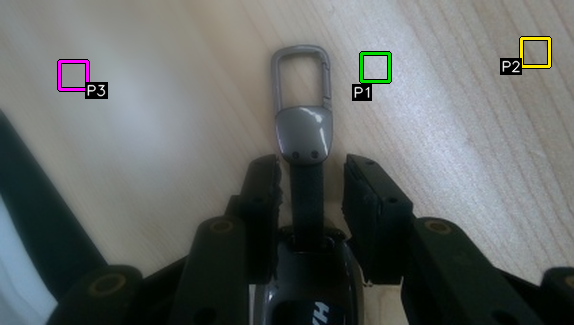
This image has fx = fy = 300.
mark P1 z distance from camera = 109 mm
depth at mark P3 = 117 mm
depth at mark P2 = 104 mm
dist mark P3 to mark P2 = 175 mm
